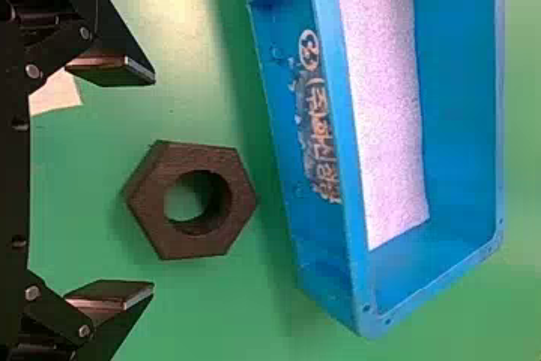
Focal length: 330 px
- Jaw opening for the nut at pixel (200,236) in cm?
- about 9.3 cm
